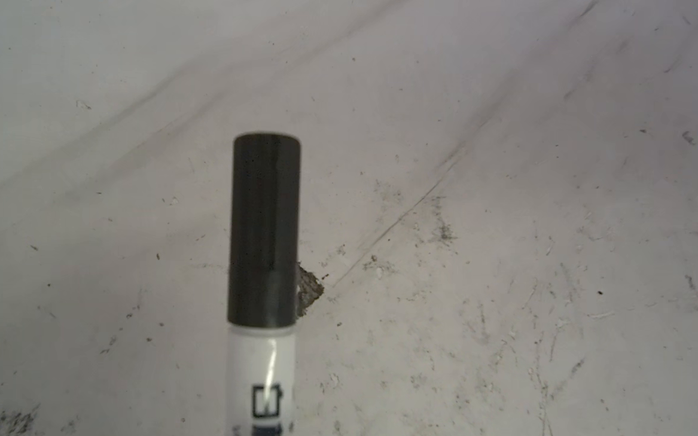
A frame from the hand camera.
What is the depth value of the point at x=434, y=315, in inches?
Around 8.0in

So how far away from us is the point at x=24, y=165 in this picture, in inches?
Around 6.1in

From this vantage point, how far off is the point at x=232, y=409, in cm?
Around 6.9cm

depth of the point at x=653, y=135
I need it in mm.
Around 322mm

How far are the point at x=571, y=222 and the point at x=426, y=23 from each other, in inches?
Around 5.7in

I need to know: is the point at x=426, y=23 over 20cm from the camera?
Yes

